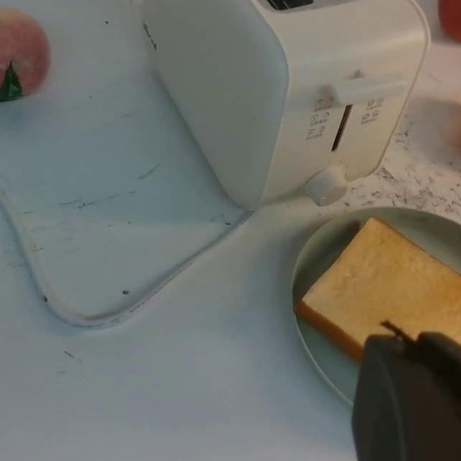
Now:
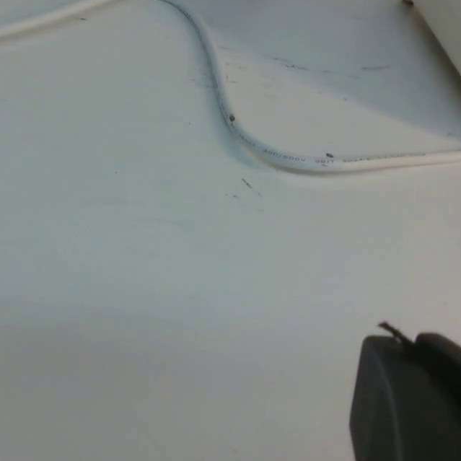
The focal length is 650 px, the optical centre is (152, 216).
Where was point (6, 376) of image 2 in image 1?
out of view
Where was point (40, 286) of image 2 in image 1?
out of view
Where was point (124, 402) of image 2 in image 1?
out of view
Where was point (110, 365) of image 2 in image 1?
out of view
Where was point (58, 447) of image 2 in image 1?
out of view
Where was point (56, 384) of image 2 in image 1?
out of view
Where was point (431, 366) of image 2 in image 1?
on the gripper
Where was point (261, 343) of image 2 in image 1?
out of view
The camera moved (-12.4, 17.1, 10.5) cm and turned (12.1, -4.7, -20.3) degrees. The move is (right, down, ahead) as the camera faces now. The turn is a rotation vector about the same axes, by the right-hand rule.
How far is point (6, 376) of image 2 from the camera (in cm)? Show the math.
Match in image 1: out of view, so can't triangulate
Depth by eye ≈ 20.4 cm
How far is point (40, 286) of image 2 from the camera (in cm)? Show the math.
Match in image 1: out of view, so can't triangulate
Depth by eye ≈ 23.1 cm
